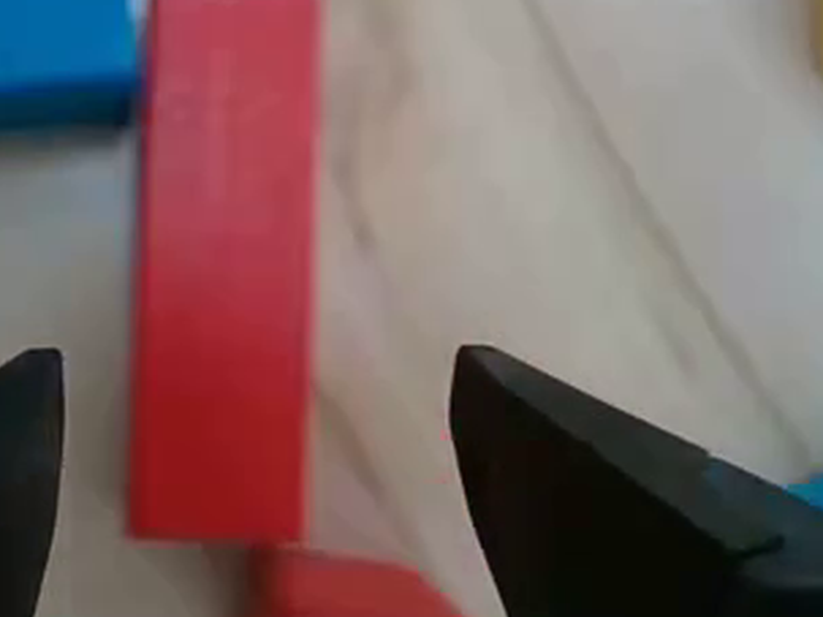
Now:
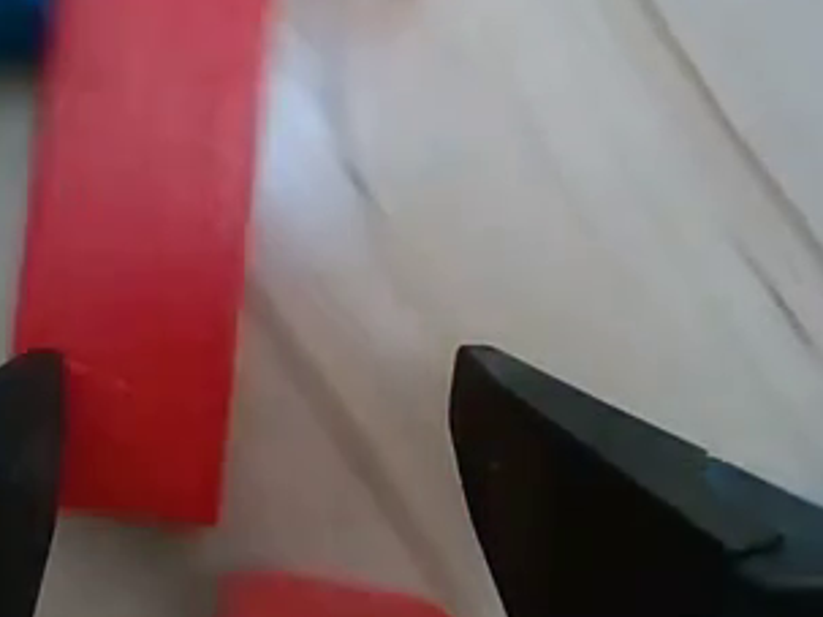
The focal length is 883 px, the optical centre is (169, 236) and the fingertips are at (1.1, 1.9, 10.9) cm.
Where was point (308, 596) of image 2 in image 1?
[315, 575]
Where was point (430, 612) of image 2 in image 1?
[413, 580]
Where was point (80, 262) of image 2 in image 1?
[167, 312]
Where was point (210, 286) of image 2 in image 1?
[279, 342]
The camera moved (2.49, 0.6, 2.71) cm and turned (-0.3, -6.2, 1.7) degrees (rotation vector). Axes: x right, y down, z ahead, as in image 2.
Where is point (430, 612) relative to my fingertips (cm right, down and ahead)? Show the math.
Match in image 1: (413, 580)
Lens distortion: small
With the camera's turn undone = (413, 580) rotated by (0.3, 6.2, -1.7) degrees = (529, 578)
Shift in x = 529 - 430 = 99 px
Pixels from centre = 529 - 169 = 360 px
Depth = (focal length * move right - pixels from centre * move ahead) / shift = (883 * 2.49 - 360 * 2.71) / 99 = (2198.67 - 975.6) / 99 = 1223.07 / 99 = 12.4 cm
Right of the camera = (x - centre x) * depth / focal length = (430 - 169) * 12.4 / 883 = 3.7 cm
Down from the camera = (y - centre y) * depth / focal length = (612 - 236) * 12.4 / 883 = 5.3 cm
From the fingertips = (right, down, depth) - fingertips = (3.7, 5.3, 12.4) - (1.1, 1.9, 10.9) = (2.6, 3.4, 1.5) cm
Would the fingertips close on that exact spot? no
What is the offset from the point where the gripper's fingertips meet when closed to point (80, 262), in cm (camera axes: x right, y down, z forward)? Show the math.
Match in image 1: (167, 312)
Lens distortion: small
With the camera's turn undone = (167, 312) rotated by (0.3, 6.2, -1.7) degrees = (265, 306)
Shift in x = 265 - 80 = 185 px
Pixels from centre = 265 - 169 = 96 px
Depth = (focal length * move right - pixels from centre * move ahead) / shift = (883 * 2.49 - 96 * 2.71) / 185 = (2198.67 - 260.16) / 185 = 1938.51 / 185 = 10.5 cm
Right of the camera = (x - centre x) * depth / focal length = (80 - 169) * 10.5 / 883 = -1.1 cm
Down from the camera = (y - centre y) * depth / focal length = (262 - 236) * 10.5 / 883 = 0.3 cm
From the fingertips = (right, down, depth) - fingertips = (-1.1, 0.3, 10.5) - (1.1, 1.9, 10.9) = (-2.2, -1.6, -0.4) cm
Would the fingertips close on that exact spot? maybe
